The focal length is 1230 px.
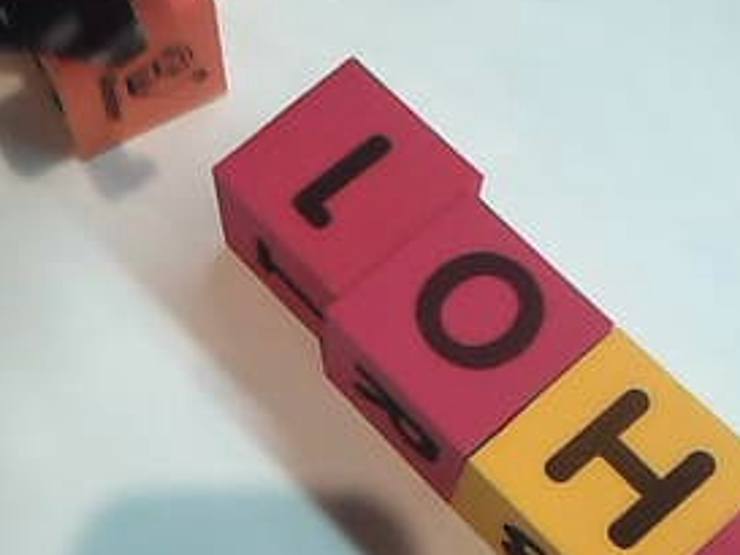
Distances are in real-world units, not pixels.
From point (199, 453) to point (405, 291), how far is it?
0.076 meters

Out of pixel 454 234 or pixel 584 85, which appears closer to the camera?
pixel 454 234

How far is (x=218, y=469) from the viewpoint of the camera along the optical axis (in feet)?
1.076

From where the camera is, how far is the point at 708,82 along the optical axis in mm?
379

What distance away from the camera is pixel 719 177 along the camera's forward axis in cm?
36.8

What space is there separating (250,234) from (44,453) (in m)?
0.082

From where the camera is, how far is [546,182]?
0.364 m

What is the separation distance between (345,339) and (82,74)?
105 millimetres

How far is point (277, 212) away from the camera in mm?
309

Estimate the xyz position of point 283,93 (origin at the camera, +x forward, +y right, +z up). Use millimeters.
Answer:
(371, -26, 55)

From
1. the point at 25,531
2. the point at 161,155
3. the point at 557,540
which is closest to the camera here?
the point at 557,540

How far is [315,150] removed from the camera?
1.035 feet

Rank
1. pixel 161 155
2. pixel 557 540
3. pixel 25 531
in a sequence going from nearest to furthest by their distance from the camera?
1. pixel 557 540
2. pixel 25 531
3. pixel 161 155

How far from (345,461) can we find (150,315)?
6.9cm

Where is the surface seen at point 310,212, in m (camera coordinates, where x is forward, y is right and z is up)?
(0.309, -0.015, 0.016)

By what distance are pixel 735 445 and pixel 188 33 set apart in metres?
0.174

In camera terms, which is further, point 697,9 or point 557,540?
point 697,9

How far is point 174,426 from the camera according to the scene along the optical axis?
33.2 cm

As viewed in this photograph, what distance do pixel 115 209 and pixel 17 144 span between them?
1.47 inches

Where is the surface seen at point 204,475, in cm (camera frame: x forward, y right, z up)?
(32.7, -4.4, -5.3)

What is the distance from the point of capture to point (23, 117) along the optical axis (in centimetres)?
36.5

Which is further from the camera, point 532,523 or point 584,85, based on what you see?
point 584,85

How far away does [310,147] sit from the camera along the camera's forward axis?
0.316 meters
